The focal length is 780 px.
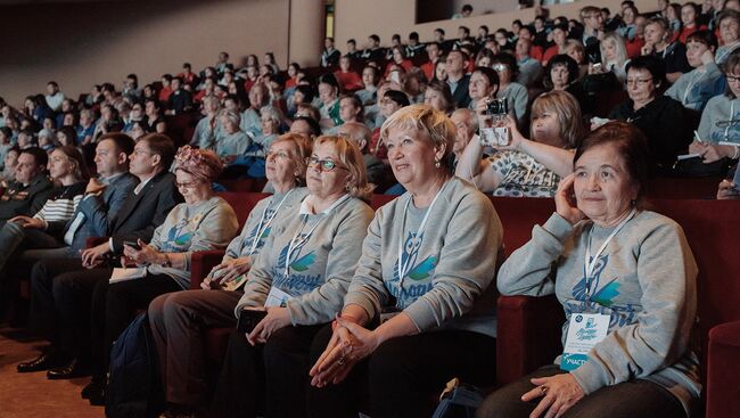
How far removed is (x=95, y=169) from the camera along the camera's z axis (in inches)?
308

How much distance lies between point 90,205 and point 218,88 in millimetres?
5573

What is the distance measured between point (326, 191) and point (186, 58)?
11.7m

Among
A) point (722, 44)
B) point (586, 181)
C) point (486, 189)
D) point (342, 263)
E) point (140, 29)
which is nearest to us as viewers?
point (586, 181)

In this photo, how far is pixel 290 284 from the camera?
94.7 inches

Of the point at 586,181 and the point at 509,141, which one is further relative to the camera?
the point at 509,141

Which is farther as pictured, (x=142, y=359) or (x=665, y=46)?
(x=665, y=46)

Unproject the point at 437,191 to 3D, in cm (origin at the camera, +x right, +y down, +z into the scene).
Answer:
(18, -5, 210)

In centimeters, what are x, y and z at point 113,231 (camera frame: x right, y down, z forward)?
(-120, 11, 363)

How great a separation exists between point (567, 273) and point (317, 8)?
1132 centimetres

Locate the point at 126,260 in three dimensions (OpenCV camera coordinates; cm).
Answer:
(-98, 21, 313)

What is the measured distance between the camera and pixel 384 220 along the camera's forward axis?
7.14 ft

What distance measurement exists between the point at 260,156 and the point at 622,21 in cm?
427

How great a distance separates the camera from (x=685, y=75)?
4.50 metres

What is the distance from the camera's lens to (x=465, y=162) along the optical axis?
275 cm

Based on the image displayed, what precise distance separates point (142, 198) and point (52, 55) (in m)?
11.4

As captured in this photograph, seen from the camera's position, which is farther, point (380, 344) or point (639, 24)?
point (639, 24)

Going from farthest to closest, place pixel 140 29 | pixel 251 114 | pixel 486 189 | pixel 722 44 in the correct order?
1. pixel 140 29
2. pixel 251 114
3. pixel 722 44
4. pixel 486 189

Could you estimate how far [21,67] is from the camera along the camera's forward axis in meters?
13.5

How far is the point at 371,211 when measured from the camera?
245 cm

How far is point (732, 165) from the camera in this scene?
10.4ft

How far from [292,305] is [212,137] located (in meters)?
5.10

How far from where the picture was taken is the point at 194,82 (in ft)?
36.4
